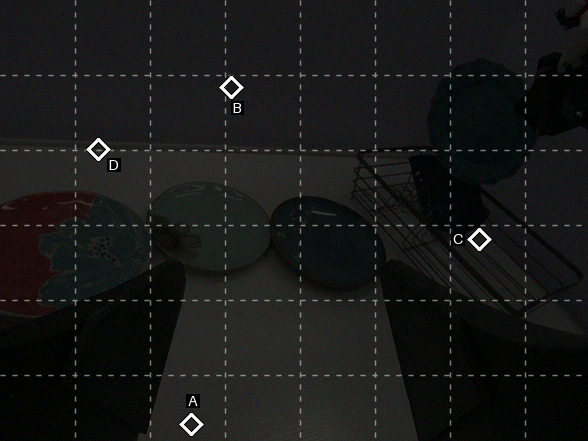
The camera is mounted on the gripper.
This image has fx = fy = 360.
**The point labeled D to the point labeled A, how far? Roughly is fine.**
Estimated: 20 inches.

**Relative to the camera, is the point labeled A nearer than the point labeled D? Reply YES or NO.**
YES

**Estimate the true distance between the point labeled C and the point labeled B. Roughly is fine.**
I get 25 inches.

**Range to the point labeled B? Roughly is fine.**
Estimated at 27 inches.

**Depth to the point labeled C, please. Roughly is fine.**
Approximately 32 inches.

